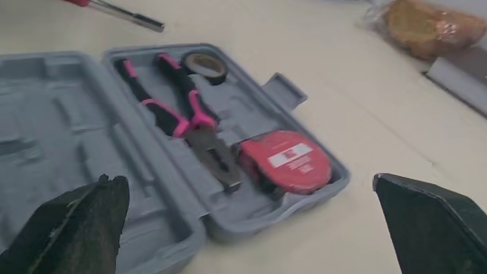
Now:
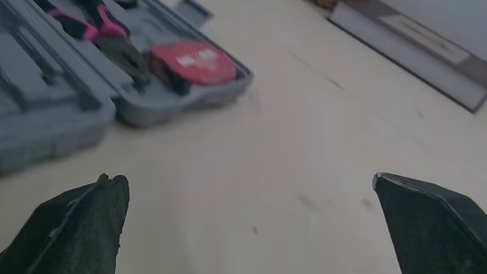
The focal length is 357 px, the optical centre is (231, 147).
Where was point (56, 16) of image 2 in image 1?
[149, 106]
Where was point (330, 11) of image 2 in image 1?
[427, 64]
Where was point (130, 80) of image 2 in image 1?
[220, 189]
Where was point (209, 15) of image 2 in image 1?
[302, 97]
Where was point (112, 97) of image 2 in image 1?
[201, 216]
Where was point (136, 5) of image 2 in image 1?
[225, 80]
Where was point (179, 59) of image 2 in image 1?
[271, 158]
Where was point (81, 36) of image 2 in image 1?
[172, 133]
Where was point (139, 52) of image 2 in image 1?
[229, 146]
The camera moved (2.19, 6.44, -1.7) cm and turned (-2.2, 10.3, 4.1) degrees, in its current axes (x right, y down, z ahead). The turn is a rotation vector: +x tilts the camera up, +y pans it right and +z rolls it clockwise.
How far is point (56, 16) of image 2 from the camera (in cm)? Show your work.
Match in image 1: (149, 106)
Lens distortion: small
Corrected for the turn = (149, 106) rotated by (2.2, -10.3, -4.1) degrees = (74, 98)
Parallax in y = 98 - 16 = 82 px
Pixels from centre = 98 - 147 = -49 px
Depth = (focal length × move down - pixels from centre × move ahead) / parallax = (357 × 6.44 - (-49) × (-1.7)) / 82 = (2299.08 - 83.3) / 82 = 2215.78 / 82 = 27.0 cm
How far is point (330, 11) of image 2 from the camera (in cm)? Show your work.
Match in image 1: (427, 64)
Lens distortion: small
Corrected for the turn = (427, 64) rotated by (2.2, -10.3, -4.1) degrees = (345, 45)
Parallax in y = 45 - 11 = 34 px
Pixels from centre = 45 - 147 = -102 px
Depth = (focal length × move down - pixels from centre × move ahead) / parallax = (357 × 6.44 - (-102) × (-1.7)) / 34 = (2299.08 - 173.4) / 34 = 2125.68 / 34 = 62.5 cm
